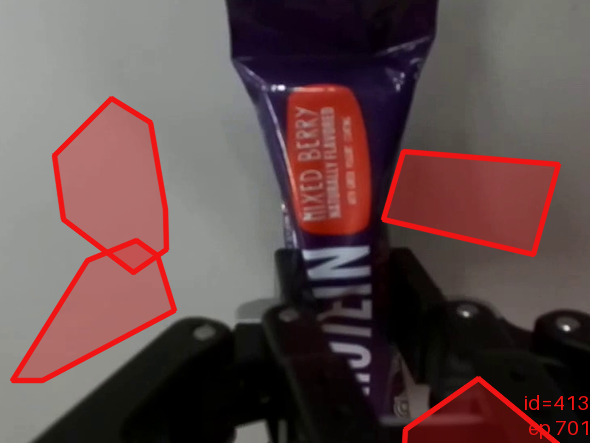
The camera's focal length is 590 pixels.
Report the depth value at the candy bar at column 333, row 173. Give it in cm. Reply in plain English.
From the lens, the candy bar at column 333, row 173 is about 14.6 centimetres away.
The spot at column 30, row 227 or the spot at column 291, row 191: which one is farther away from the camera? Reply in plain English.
Measured from the camera, the farther of the spot at column 30, row 227 and the spot at column 291, row 191 is the spot at column 30, row 227.
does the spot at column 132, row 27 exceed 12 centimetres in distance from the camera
yes
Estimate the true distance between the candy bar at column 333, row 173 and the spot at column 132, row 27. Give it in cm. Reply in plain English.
The real-world distance between the candy bar at column 333, row 173 and the spot at column 132, row 27 is approximately 7.0 centimetres.
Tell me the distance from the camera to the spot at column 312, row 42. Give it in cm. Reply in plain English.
The depth of the spot at column 312, row 42 is 14.0 centimetres.
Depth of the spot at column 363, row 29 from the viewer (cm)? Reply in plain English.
The spot at column 363, row 29 appears at a camera distance of 13.9 centimetres.
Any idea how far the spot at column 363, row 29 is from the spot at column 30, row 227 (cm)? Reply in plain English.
The spot at column 363, row 29 and the spot at column 30, row 227 are 11.6 centimetres apart.
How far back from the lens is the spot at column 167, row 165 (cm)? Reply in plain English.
From the viewpoint of this photo, the spot at column 167, row 165 is 17.5 centimetres away.
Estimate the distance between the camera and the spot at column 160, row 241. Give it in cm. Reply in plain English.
Looking through the camera, the spot at column 160, row 241 is about 18.4 centimetres away.
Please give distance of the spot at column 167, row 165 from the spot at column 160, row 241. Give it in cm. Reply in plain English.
The spot at column 167, row 165 and the spot at column 160, row 241 are 2.5 centimetres apart.
